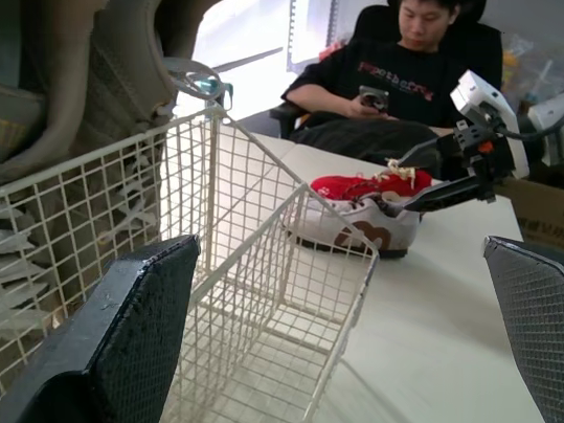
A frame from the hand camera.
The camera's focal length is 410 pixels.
**Say the depth of the spot at pixel [158, 416].**
Approx. 3.0 inches

**With the spot at pixel [420, 406] as zero, what's the depth of the spot at pixel [330, 316]?**
Approx. 2.7 inches

**Quick one: depth of the spot at pixel [289, 334]?**
Approx. 14.1 inches

**Which is further into the scene, the spot at pixel [147, 37] or the spot at pixel [502, 170]?**
The spot at pixel [502, 170]

**What depth does the camera see the spot at pixel [427, 418] at?**
Approx. 12.0 inches

**What's the length of the vector from the spot at pixel [330, 316] to the spot at pixel [289, 334]?**
Approx. 1.8 inches

**What's the spatial distance between the spot at pixel [420, 406] and the spot at pixel [427, 418]?**
Approx. 0.4 inches

